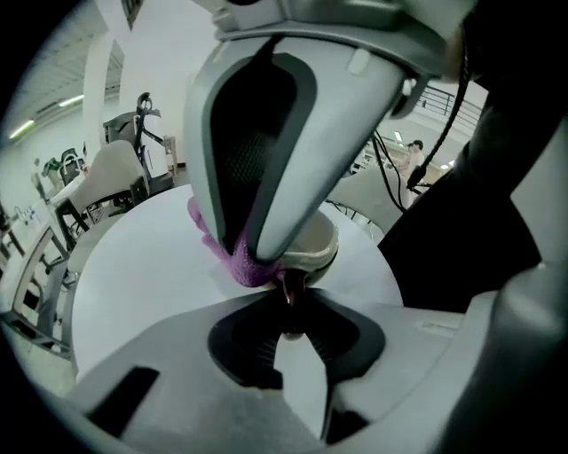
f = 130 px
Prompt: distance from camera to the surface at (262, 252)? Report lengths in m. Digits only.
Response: 0.085

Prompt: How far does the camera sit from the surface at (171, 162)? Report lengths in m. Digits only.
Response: 1.674

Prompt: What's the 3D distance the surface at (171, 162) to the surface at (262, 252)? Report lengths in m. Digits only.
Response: 2.690

